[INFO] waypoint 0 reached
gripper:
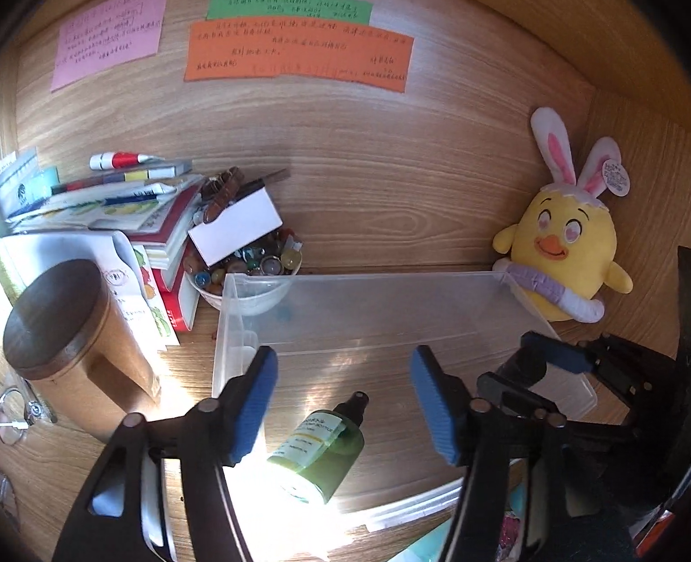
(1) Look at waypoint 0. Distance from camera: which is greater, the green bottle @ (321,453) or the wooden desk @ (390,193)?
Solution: the wooden desk
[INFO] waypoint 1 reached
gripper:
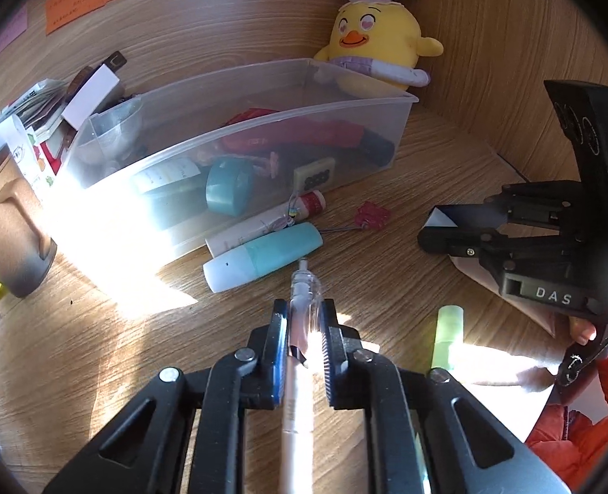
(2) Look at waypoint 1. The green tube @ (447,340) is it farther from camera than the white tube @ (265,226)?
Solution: no
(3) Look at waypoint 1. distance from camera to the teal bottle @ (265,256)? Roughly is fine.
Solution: ~139 millimeters
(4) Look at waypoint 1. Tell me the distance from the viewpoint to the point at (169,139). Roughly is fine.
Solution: ~218 millimeters
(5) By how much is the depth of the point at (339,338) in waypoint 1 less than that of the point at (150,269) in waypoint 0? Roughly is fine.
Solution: 74 millimeters
